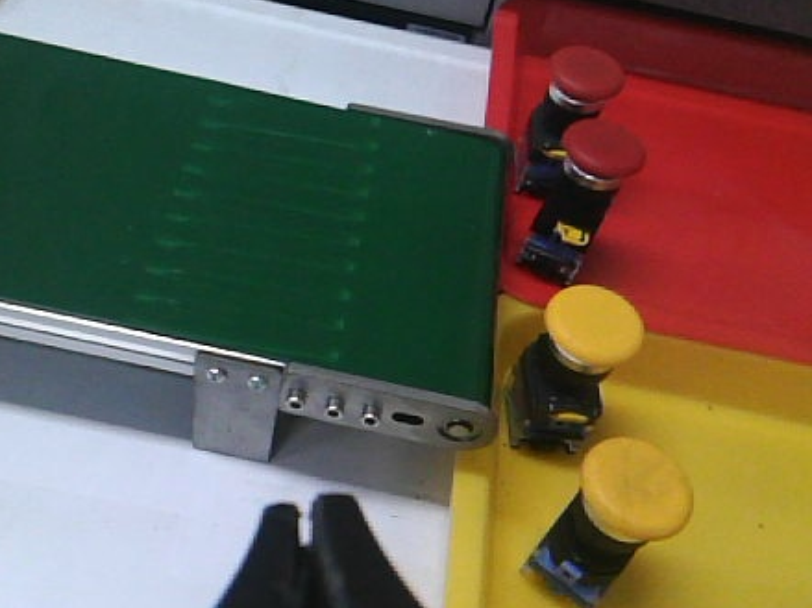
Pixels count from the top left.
- After spinning the image a full circle, would the red button @ (587, 74) lie right or left of centre?
- Right.
- Scanning the photo from its right edge to its left, does the centre come before or after the red button @ (587, 74)?
- After.
